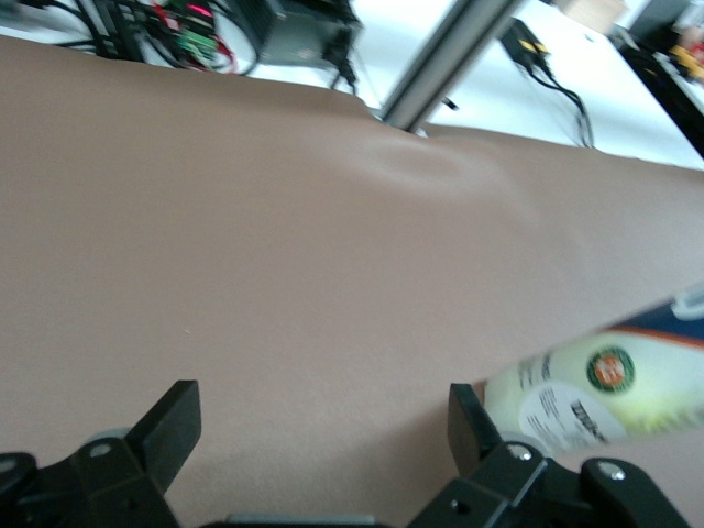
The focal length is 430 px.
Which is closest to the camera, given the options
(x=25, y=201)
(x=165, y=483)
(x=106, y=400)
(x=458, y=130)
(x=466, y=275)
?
(x=165, y=483)

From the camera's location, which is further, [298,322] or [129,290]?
[298,322]

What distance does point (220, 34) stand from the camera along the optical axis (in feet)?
1.379

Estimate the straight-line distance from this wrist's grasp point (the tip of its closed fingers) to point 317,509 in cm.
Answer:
11.9

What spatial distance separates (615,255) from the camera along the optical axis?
552 mm

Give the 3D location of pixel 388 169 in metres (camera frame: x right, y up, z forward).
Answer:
(0.036, 0.106, 0.456)

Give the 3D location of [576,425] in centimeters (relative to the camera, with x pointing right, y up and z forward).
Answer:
(11.7, -8.3, 22.4)

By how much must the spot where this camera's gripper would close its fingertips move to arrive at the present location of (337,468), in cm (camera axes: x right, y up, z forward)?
(-0.1, -6.4, 10.5)

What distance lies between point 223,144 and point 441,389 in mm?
274

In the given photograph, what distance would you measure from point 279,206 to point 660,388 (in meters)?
0.283

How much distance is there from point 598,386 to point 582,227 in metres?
0.401

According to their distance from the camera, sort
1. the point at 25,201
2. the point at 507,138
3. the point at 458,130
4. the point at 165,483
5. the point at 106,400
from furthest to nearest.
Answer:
1. the point at 507,138
2. the point at 458,130
3. the point at 25,201
4. the point at 106,400
5. the point at 165,483

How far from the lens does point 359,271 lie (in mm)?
364

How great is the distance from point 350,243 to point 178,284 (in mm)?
150

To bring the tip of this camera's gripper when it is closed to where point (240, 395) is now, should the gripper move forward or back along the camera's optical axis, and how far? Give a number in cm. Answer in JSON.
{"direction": "forward", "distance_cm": 9.9}

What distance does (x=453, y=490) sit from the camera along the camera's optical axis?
0.092 meters

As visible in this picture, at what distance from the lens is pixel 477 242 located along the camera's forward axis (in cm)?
46.7

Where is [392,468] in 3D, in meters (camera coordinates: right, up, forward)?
(0.025, -0.135, 0.287)

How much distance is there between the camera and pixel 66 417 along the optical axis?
21.6cm

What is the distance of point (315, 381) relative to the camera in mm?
293

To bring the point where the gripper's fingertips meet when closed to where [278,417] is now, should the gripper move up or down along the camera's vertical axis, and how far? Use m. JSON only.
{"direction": "down", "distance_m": 0.031}

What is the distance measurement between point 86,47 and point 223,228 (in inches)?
7.72

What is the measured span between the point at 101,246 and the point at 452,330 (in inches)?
11.04

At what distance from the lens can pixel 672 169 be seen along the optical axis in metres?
0.738

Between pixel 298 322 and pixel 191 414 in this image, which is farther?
pixel 298 322

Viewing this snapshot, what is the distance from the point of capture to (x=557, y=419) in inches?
9.19

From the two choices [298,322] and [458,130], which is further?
[458,130]
